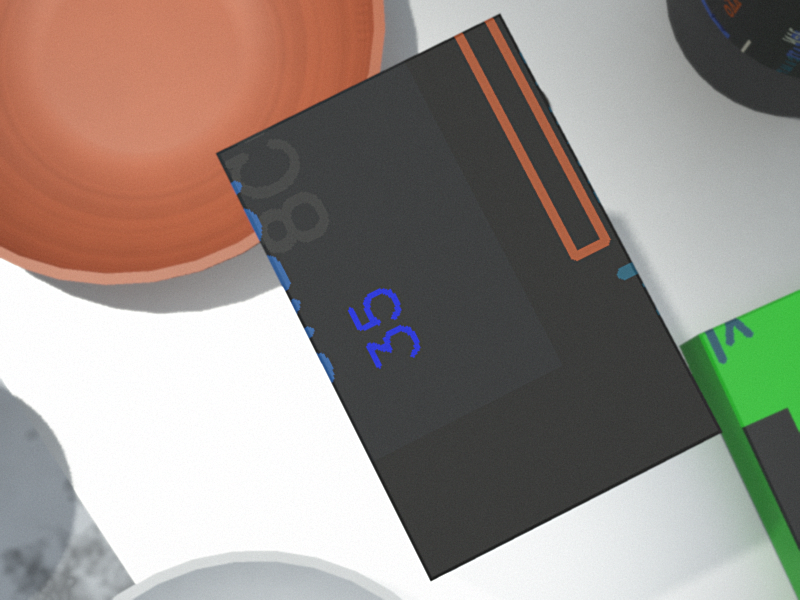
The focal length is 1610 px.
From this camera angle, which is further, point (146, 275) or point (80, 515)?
point (80, 515)

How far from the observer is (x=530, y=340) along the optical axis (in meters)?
0.309

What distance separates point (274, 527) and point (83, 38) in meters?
0.154

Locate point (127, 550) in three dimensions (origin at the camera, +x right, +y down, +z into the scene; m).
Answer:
(-0.078, 0.072, 0.461)

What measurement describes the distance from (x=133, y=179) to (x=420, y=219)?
7.10 inches

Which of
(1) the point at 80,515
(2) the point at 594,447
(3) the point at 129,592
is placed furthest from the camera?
(1) the point at 80,515

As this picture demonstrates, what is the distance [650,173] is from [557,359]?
0.180 metres

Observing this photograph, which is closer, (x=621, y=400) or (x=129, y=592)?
(x=621, y=400)

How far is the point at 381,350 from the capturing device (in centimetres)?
30.9

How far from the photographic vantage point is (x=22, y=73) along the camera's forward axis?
47.6 centimetres

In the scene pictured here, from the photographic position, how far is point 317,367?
46.8 centimetres

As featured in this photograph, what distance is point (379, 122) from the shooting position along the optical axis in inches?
12.38

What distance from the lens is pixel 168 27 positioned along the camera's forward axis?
0.477 meters

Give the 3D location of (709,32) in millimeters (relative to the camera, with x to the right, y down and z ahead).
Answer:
(86, -74, 449)

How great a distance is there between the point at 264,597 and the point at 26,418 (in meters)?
0.089

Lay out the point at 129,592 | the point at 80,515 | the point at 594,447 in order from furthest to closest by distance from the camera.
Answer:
the point at 80,515 > the point at 129,592 > the point at 594,447

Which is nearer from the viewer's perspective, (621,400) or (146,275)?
(621,400)

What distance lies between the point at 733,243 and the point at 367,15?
0.413ft

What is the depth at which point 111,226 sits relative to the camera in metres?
0.462

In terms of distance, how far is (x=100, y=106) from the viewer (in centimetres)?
47.4

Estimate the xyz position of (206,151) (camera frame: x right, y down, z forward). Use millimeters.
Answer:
(-57, -43, 472)

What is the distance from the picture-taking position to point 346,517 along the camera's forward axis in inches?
18.21

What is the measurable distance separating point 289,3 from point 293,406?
0.118 metres
